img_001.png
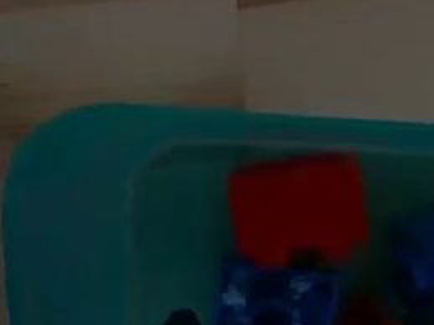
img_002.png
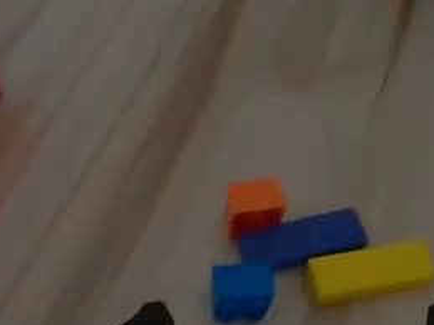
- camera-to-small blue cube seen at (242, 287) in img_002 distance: 29cm
